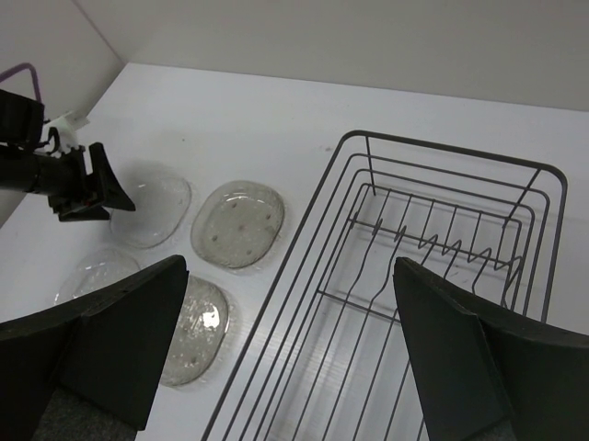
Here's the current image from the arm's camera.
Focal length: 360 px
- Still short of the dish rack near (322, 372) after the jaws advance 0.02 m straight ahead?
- Yep.
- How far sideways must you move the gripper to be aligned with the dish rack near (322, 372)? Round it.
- Right 0.03 m.
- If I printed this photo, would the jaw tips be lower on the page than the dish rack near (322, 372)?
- Nope.
